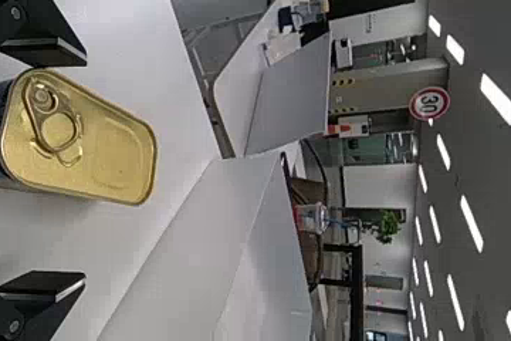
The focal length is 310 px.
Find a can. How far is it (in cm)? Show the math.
Position in the image: (61, 144)
Opposite edges: (56, 193), (71, 81)
Span in pixels = √((71 − 56)² + (193 − 81)²) = 113 px
Real span ≈ 5.6 cm
Distance from the camera = focal length × real span / span in pixels = 310 × 5.6 / 113 = 15.4 cm
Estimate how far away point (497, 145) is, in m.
4.311
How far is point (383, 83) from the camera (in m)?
6.866
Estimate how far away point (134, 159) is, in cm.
19.6
